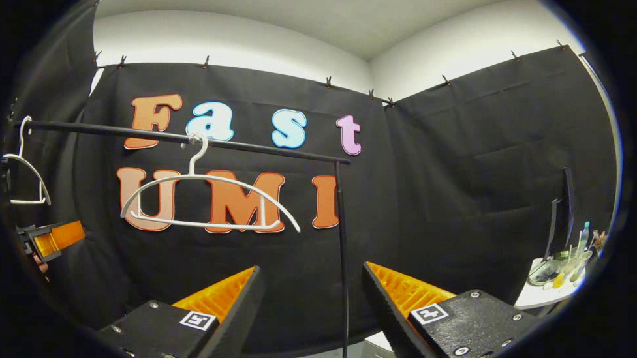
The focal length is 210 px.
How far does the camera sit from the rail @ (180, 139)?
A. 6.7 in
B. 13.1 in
B

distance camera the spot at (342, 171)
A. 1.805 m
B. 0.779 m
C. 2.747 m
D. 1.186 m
D

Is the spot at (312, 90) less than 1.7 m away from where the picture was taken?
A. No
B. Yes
B

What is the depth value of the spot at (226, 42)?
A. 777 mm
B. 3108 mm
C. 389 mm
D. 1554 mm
D

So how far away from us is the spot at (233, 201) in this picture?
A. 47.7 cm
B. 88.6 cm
B

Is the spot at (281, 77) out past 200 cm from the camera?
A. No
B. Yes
A

